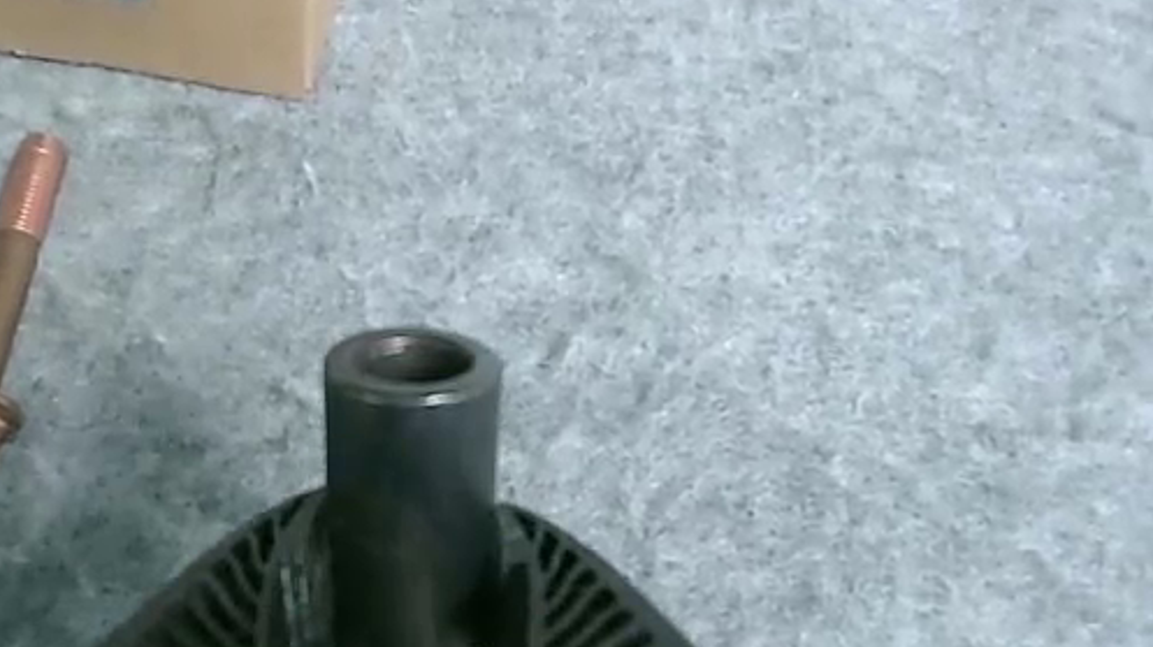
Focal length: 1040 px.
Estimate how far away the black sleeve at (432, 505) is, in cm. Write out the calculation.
Physical size: about 1.8 cm
Edge pixels: (332, 505), (495, 505)
Size in pixels = 495 - 332 = 163 px
Distance = focal length * physical size / size in pixels = 1040 * 1.8 / 163 = 11.5 cm
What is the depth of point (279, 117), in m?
0.236
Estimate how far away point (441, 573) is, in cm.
11.7
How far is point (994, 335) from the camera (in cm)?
22.4
